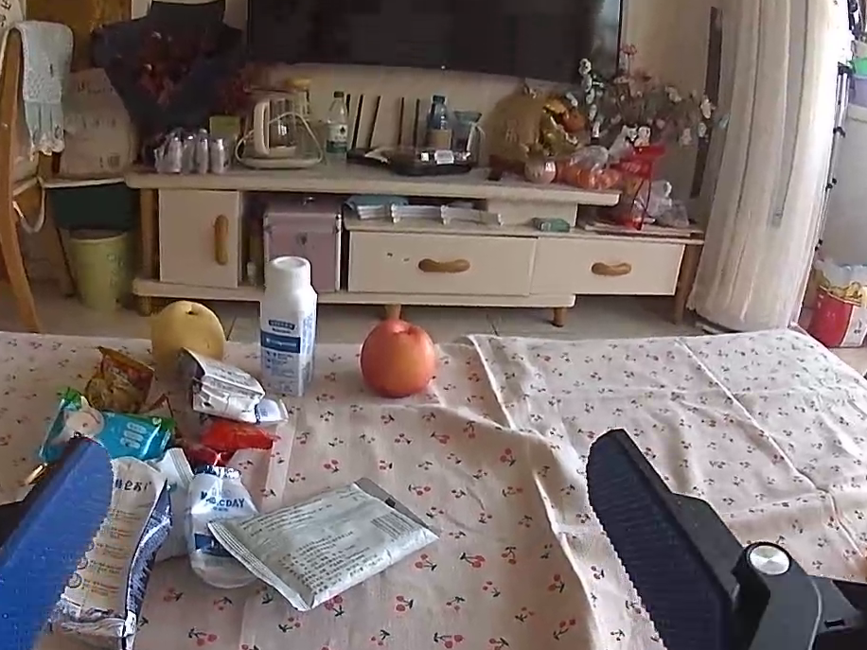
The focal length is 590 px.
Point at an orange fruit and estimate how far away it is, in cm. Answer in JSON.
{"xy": [398, 361], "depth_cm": 57.7}
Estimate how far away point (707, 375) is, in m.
0.629
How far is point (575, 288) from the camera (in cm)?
173.4
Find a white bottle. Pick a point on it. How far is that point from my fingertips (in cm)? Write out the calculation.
Where the fingertips would meet: at (359, 438), depth ≈ 12.9 cm
White bottle: at (290, 328), depth ≈ 56.2 cm
Ahead = object depth - fingertip depth = 56.2 - 12.9 = 43.3 cm
Right of the fingertips ≈ -6.3 cm
Down from the fingertips ≈ 1.3 cm
Straight-line distance = sqrt(ahead^2 + right^2 + down^2) = sqrt(43.3^2 + (-6.3)^2 + 1.3^2) = 43.8 cm
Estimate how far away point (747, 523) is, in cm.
38.1
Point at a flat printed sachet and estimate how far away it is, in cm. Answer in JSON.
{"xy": [327, 541], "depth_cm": 36.1}
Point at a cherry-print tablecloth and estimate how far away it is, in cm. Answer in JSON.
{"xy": [493, 645], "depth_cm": 31.1}
